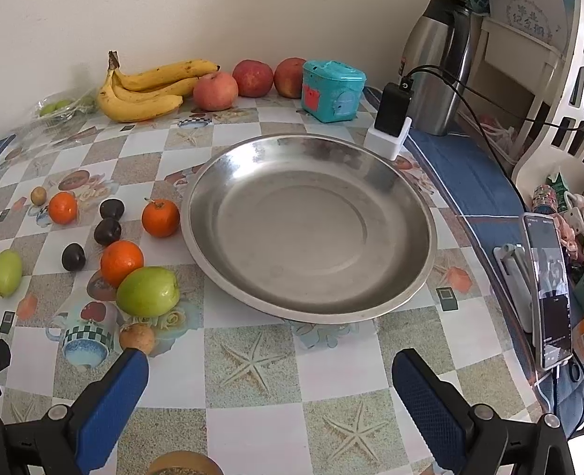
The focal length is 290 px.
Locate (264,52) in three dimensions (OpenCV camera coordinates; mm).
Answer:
(-46, -373, 493)

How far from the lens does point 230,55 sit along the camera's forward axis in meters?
0.485

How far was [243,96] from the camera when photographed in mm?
483

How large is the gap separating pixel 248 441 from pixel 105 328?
14.5cm

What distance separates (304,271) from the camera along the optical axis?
24.8cm

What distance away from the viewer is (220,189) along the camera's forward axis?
0.950 feet

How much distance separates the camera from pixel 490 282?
0.260m

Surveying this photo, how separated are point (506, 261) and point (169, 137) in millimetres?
473

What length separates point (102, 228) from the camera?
0.233 m

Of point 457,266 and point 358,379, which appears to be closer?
point 358,379

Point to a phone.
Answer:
[547, 288]

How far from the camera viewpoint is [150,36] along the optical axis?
41.7cm

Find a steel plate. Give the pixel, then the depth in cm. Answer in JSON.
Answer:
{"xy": [404, 199], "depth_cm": 29.2}

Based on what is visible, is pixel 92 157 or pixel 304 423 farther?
pixel 92 157

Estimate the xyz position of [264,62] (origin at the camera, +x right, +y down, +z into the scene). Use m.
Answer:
(-0.048, -0.357, 0.507)

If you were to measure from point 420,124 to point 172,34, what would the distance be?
1.629 feet

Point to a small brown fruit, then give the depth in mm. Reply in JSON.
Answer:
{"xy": [137, 337], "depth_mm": 171}

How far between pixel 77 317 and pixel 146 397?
9.9 cm

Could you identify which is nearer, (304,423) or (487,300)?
(304,423)

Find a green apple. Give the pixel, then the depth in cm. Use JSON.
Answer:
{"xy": [148, 291], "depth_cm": 18.6}

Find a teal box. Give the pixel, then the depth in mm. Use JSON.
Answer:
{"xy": [333, 91], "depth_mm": 384}

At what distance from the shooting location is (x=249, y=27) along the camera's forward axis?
45.1 centimetres
